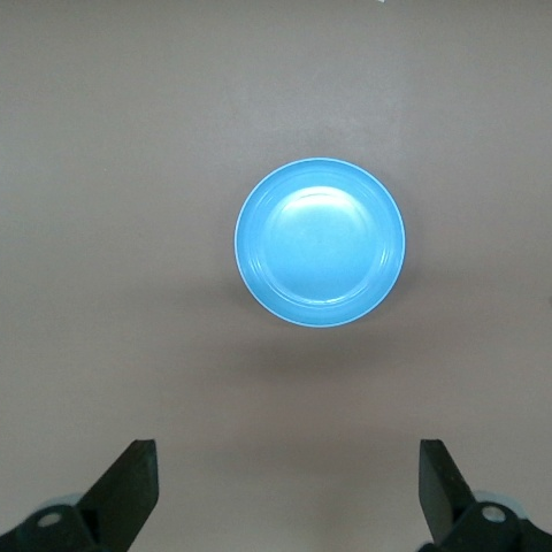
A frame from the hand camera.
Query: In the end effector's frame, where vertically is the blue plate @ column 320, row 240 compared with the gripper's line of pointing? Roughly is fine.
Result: That's 0.08 meters up, gripper frame.
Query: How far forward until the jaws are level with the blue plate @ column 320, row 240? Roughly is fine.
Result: 0.38 meters forward.
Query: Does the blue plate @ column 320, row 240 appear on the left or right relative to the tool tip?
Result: It's right for the blue plate @ column 320, row 240.
